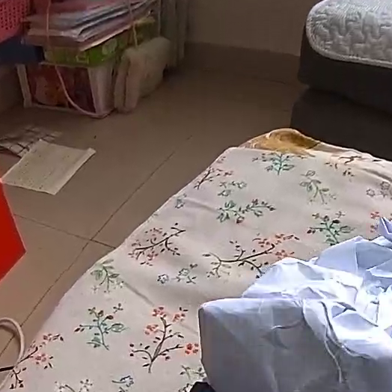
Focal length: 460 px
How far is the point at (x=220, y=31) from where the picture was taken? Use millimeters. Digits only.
1323
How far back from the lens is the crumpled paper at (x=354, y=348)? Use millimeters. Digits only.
86
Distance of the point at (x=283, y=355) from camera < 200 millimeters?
yep
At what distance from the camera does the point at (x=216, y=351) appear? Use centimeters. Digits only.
10.4
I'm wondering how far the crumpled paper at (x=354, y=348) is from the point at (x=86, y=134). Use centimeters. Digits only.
112.3
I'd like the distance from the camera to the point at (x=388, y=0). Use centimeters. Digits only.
63.3
